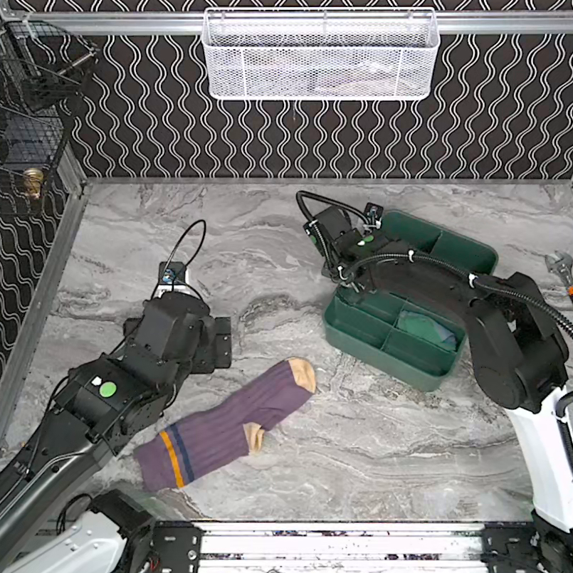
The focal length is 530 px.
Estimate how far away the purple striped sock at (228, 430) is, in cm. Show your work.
True span ≈ 31.2 cm
Opposite edges: (142, 478), (315, 381)
Span in pixels = √((315 − 142)² + (478 − 381)²) = 198 px
Depth = focal length × true span ÷ span in pixels = 530 × 31.2 ÷ 198 = 83.5 cm
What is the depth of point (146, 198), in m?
1.197
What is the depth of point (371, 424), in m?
0.883
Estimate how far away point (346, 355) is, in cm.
95.4
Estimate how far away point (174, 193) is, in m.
1.210
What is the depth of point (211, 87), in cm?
92.7
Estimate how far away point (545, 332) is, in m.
0.590
